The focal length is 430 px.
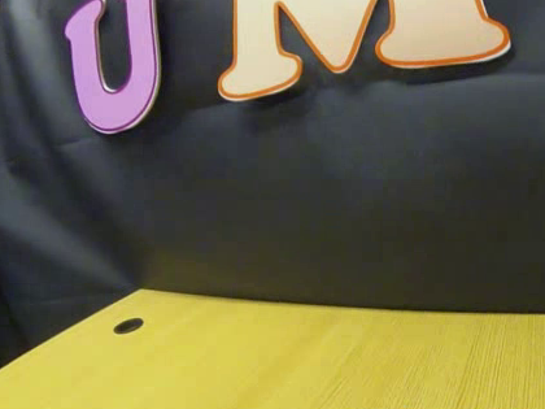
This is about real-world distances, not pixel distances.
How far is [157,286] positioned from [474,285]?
0.53 m

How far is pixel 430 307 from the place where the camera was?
501 mm

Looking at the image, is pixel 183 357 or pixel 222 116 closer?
pixel 183 357

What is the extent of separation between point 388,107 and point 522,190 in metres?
0.19

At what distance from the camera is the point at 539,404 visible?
265 mm

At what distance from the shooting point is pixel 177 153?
23.57 inches

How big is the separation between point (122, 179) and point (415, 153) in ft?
1.43

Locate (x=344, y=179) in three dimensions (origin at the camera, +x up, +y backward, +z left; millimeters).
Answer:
(35, -517, -89)

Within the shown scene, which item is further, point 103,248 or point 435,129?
point 103,248

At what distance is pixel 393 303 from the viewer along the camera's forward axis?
1.729ft

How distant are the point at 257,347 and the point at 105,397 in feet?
0.70

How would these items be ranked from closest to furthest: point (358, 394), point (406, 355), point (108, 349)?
point (358, 394), point (406, 355), point (108, 349)

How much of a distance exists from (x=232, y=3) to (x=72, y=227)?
0.46 meters

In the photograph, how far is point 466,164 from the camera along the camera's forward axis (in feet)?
1.43

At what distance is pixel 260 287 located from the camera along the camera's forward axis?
0.63 meters

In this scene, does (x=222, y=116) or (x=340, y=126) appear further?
(x=222, y=116)

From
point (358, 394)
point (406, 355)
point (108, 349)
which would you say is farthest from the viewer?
point (108, 349)

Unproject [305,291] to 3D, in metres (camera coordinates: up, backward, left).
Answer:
(-0.142, -0.594, -0.046)

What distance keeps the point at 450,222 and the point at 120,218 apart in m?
0.50

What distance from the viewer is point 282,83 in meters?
0.52

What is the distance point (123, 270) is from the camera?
2.364 ft

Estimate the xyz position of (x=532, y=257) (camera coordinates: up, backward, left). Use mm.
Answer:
(-67, -415, -302)

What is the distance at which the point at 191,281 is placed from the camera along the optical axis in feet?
2.27
